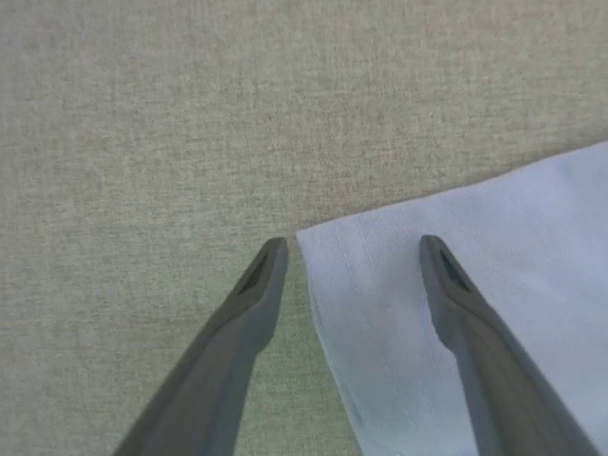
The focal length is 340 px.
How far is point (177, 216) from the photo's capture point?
0.405 feet

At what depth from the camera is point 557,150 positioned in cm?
10.2

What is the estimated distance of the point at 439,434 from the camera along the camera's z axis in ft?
0.355

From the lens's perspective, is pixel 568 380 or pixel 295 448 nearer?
pixel 568 380

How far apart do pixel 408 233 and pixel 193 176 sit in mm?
77

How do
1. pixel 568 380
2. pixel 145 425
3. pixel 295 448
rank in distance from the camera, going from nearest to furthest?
pixel 145 425, pixel 568 380, pixel 295 448

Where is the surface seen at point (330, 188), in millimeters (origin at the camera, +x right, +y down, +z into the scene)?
(9, -14, 115)

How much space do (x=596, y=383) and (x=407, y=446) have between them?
0.066m

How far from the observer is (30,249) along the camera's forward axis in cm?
13.5

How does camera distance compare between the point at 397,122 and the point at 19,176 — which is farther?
the point at 19,176

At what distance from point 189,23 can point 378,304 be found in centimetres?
11.7

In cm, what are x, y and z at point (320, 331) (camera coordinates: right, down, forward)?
(0.6, 3.6, 11.8)

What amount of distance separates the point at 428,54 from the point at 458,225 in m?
0.058

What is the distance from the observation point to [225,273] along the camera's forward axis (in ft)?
0.402

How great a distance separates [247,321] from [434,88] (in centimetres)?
9.3

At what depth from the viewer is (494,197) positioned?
0.102 metres

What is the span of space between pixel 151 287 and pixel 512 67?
14.7 cm

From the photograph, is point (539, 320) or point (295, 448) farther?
point (295, 448)

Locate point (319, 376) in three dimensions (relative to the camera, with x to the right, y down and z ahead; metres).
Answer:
(0.006, 0.053, 0.121)

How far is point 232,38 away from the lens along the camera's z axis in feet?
0.384

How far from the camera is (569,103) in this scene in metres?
0.100

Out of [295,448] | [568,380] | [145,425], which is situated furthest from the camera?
[295,448]

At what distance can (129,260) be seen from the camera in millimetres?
128
